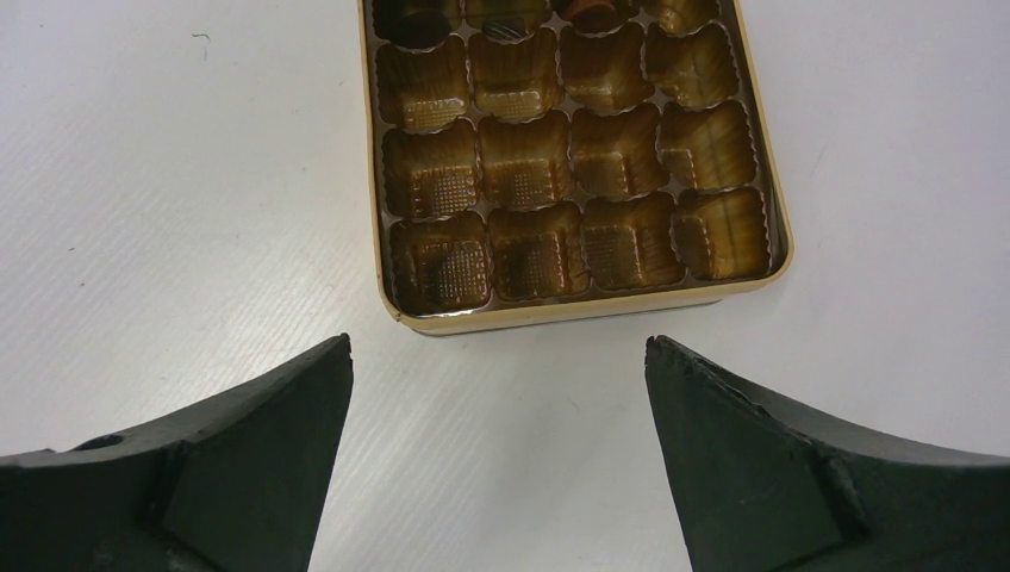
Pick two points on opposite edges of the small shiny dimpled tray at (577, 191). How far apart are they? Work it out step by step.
Physical size ~ 18.1 cm
Opposite edges: (373, 169), (768, 144)
Size in pixels = sqrt((768 - 373)**2 + (169 - 144)**2) = 396 px
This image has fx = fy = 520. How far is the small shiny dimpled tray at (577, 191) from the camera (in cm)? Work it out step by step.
Distance from the camera = focal length * physical size / size in pixels = 520 * 18.1 / 396 = 23.8 cm
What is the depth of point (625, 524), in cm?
25.7
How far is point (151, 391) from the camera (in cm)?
25.8
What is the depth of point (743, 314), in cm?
27.9
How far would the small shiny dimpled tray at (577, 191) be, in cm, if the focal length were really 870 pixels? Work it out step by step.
Distance from the camera = focal length * physical size / size in pixels = 870 * 18.1 / 396 = 39.8 cm
